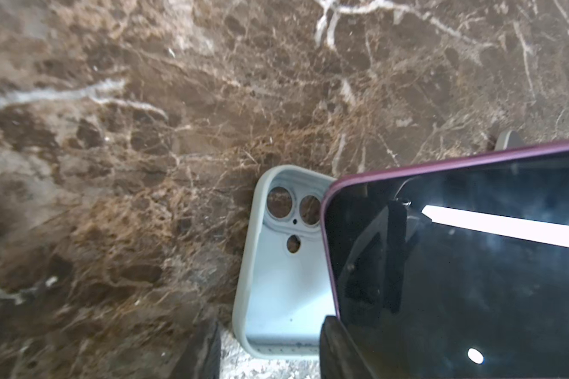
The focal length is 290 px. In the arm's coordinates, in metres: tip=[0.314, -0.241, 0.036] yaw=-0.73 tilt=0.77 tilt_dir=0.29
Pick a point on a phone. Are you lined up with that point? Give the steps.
Phone: at (507, 278)
Going straight down, the gripper lands at: (237, 316)
Offset right in the image: about 0.058 m
Offset up in the image: about 0.019 m
Image right, in the arm's axes = (cos(yaw), sin(yaw)) = (cos(-0.73), sin(-0.73)) = (0.745, -0.667)
Image up, in the arm's axes = (-sin(yaw), cos(yaw)) = (0.667, 0.745)
Move = offset right * image right + offset up * image up = 0.058 * (0.745, -0.667) + 0.019 * (0.667, 0.745) = (0.056, -0.025) m
Goal = tip + move = (0.314, -0.241) + (0.056, -0.025) = (0.370, -0.266) m
Length of the move = sqrt(0.056^2 + (-0.025)^2) = 0.061 m
Lined up (within 0.02 m)? 0.061 >= 0.02, so no
